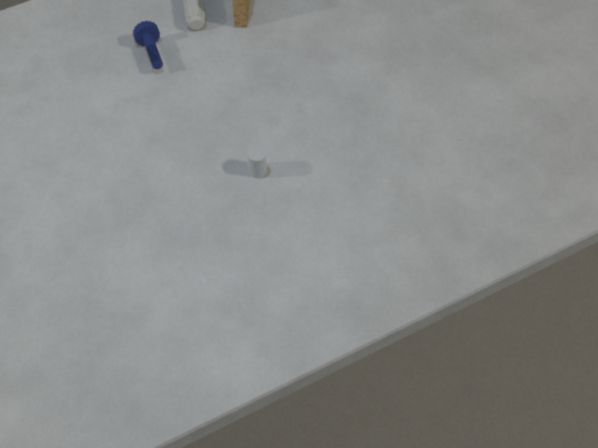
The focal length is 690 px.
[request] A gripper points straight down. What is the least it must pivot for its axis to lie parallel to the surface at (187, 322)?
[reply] 90 deg
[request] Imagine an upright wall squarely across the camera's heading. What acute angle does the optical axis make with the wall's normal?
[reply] 59 deg
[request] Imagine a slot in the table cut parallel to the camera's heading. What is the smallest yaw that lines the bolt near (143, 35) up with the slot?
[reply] 22 deg
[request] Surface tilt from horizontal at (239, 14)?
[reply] 90 deg
